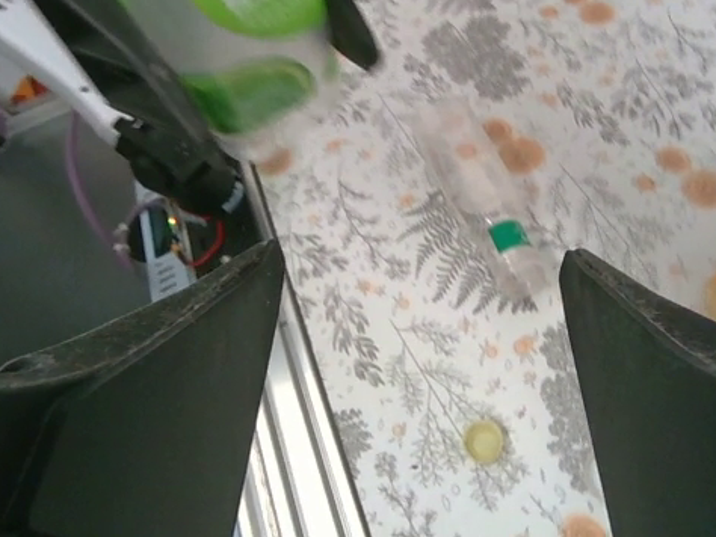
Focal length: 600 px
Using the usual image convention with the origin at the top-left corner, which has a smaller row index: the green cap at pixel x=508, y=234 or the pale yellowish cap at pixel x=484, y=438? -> The green cap.
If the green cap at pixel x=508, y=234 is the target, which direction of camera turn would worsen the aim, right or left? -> Left.
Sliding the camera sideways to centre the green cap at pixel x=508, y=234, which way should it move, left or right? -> Right.
